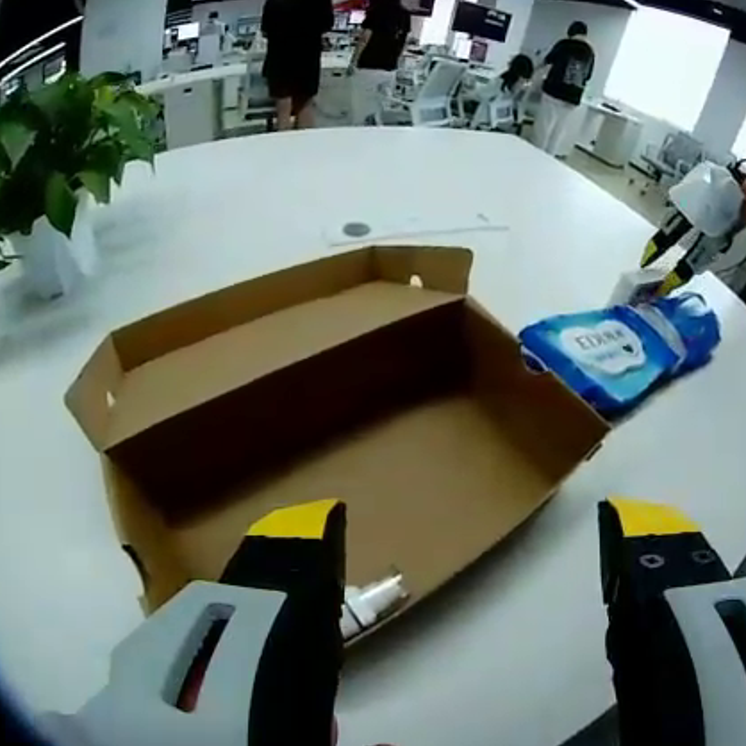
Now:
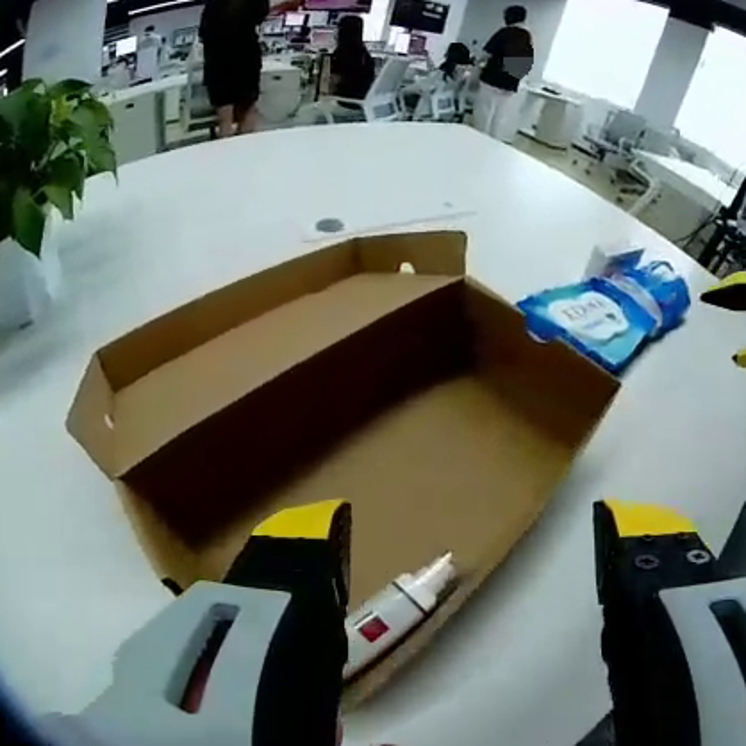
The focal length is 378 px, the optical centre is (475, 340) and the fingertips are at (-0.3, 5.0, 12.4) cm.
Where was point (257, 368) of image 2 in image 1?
[255, 364]
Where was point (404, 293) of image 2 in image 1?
[405, 306]
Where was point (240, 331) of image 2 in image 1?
[249, 327]
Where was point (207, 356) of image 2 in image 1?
[216, 346]
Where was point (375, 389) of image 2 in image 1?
[368, 399]
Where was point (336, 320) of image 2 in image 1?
[337, 326]
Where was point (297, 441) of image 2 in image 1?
[286, 438]
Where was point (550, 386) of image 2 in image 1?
[539, 419]
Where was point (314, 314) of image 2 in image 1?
[317, 318]
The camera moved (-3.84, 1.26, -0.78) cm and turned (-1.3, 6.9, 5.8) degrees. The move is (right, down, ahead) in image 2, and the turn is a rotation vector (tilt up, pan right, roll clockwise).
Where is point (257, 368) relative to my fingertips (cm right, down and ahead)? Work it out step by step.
Match in image 1: (255, 364)
Lens distortion: too large to triangulate
Depth by eye ~ 20.9 cm
Right of the camera ~ -13.7 cm
Down from the camera ~ 1.8 cm
From the fingertips = (right, down, depth) - fingertips = (-13.7, 1.8, 20.9) - (-0.3, 5.0, 12.4) = (-13.4, -3.2, 8.5) cm
Between the fingers? no
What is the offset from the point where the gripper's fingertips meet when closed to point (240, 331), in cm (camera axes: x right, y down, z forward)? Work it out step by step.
Match in image 1: (249, 327)
Lens distortion: significant, but it mostly cancels in the depth
Without the rotation = (249, 327) rotated by (1.3, -6.9, -5.8) degrees = (181, 344)
Shift in x = 181 - 240 = -59 px
Pixels from centre = 181 - 475 = -294 px
Depth = (focal length * move right - pixels from centre * move ahead) / shift = (378 * (-3.84) - (-294) * (-0.78)) / (-59) = (-1451.52 - 229.32) / (-59) = -1680.84 / (-59) = 28.5 cm
Right of the camera ~ -20.7 cm
Down from the camera ~ -0.8 cm
From the fingertips = (right, down, depth) - fingertips = (-20.7, -0.8, 28.5) - (-0.3, 5.0, 12.4) = (-20.4, -5.8, 16.1) cm
Between the fingers? no
